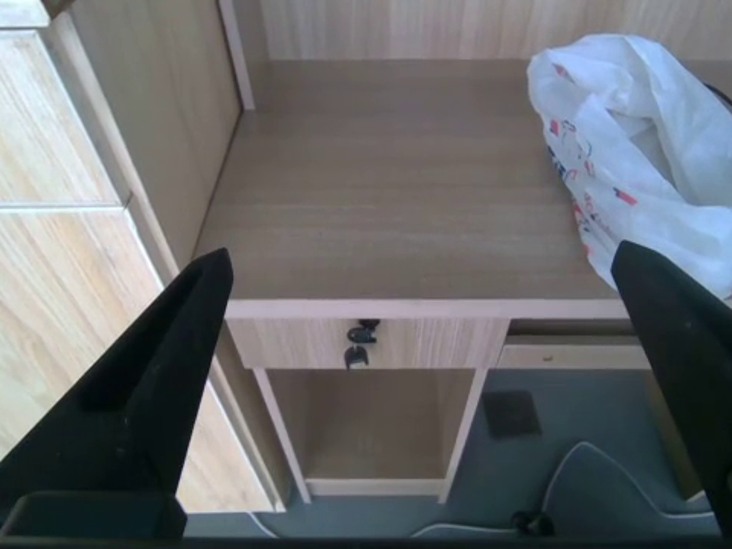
Please report the distance between the lens and pixel (595, 517). [cm] Reply in plain English.
97.0cm, roughly.
What's the z-distance of the locked drawer at (357, 349) from the camera (cm)? Reply in plain English.
Roughly 51.2cm from the viewpoint.
By how much does the camera's distance to pixel (130, 35) exceed its distance to pixel (162, 423) (cm)? Reply in plain English.
Roughly 27.7cm.
Looking at this photo, what's the depth of pixel (171, 314) (cm)? Reply in plain English.
The camera is 10.3cm from pixel (171, 314).
Distance from camera: which is greater, pixel (171, 31) or pixel (173, 426)? Reply in plain English.
Farther: pixel (171, 31)
I want to know how far pixel (476, 72) is from the camera. [cm] Reply in plain English.
Approximately 72.7cm.
